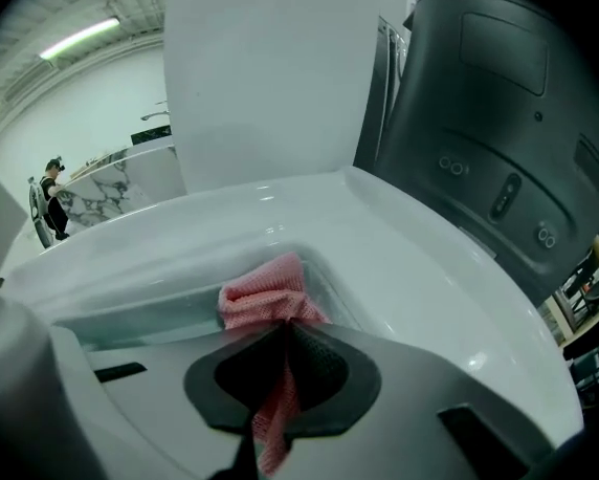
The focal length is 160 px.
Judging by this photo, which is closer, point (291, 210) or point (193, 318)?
point (193, 318)

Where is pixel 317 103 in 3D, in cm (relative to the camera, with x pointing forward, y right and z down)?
(15.4, 2.4, -16.3)

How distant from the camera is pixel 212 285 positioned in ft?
0.310

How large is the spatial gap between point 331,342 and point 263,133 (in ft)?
0.637

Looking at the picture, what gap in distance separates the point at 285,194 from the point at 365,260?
9.2cm

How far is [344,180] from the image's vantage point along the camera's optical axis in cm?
17.8

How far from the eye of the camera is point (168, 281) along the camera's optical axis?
0.271 feet

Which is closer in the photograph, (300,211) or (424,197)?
(300,211)

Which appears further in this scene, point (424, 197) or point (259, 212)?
point (424, 197)

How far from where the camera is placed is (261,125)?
0.471 ft

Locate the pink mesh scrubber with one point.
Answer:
(264, 292)

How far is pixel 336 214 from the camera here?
0.144 meters

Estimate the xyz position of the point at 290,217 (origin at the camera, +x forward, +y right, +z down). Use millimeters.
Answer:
(132, -7, -19)

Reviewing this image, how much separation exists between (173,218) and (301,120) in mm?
171

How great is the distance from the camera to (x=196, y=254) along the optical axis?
0.316ft

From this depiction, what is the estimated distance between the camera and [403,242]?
4.78 inches

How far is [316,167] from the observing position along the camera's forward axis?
21.4 cm

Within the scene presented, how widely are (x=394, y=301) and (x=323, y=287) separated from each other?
0.154ft
